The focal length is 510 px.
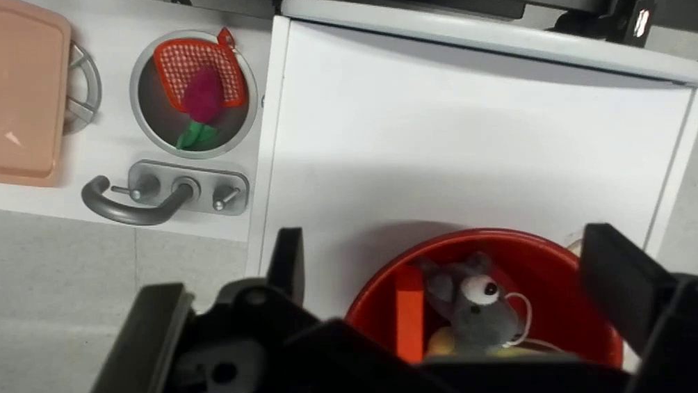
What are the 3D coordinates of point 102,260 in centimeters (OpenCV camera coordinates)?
(-56.9, 14.8, 118.5)

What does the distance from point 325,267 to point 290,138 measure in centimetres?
8.5

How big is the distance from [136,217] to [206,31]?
0.834 ft

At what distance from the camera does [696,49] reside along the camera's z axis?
1106mm

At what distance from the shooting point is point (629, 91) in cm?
29.7

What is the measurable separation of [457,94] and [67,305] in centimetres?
121.2

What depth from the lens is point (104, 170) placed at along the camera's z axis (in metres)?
0.686

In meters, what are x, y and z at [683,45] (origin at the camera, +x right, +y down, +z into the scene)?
(0.728, -0.328, 1.102)

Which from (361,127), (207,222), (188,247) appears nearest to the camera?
(361,127)

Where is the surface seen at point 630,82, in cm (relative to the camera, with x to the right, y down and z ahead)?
(16.4, -6.6, 29.5)

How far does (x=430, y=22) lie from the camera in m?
0.242

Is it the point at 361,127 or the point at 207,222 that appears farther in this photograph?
the point at 207,222

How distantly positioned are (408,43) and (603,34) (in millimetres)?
207

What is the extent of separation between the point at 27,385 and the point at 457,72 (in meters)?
1.398

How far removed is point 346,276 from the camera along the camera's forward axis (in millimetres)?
325

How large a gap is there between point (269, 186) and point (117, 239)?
995mm

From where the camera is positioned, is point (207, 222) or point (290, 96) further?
point (207, 222)

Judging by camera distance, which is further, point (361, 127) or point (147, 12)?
point (147, 12)

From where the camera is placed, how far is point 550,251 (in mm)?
268

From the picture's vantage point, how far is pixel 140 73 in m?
0.654

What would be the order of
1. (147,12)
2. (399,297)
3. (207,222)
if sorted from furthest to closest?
(207,222) → (147,12) → (399,297)

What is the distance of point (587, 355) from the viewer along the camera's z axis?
0.297 m

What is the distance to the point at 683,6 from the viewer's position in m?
0.407
